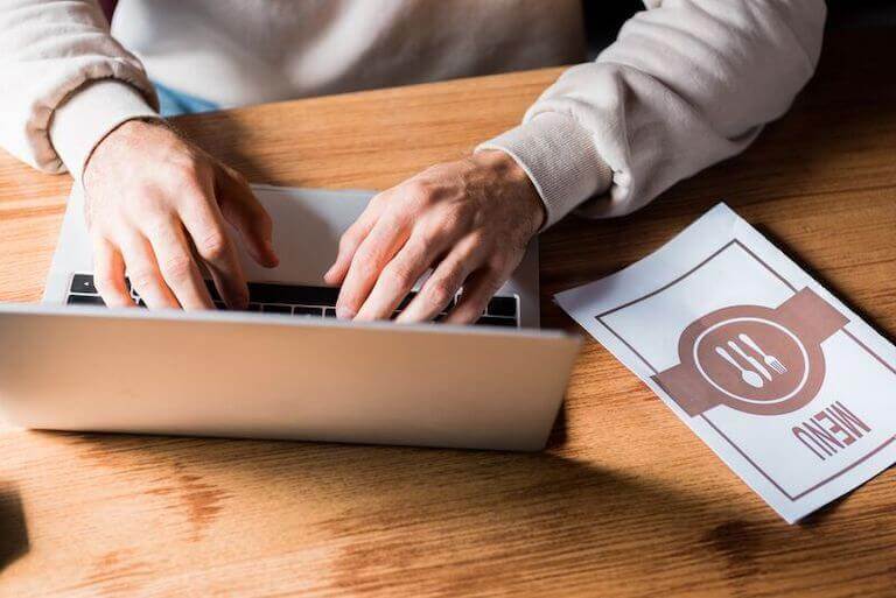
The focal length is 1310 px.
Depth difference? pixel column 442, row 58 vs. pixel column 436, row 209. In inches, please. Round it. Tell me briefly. Something like 9 inches.
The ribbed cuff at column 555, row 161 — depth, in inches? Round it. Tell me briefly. Around 32 inches.
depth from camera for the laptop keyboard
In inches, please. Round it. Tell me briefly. Estimated at 31 inches.
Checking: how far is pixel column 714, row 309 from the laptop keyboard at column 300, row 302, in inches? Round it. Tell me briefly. Straight line: 10 inches.
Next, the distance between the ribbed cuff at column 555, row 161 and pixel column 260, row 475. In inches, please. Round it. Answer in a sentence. My estimate is 11 inches.
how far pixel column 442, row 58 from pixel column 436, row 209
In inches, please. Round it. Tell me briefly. Somewhere around 11 inches.
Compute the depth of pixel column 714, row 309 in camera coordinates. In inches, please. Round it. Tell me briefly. Estimated at 32 inches.
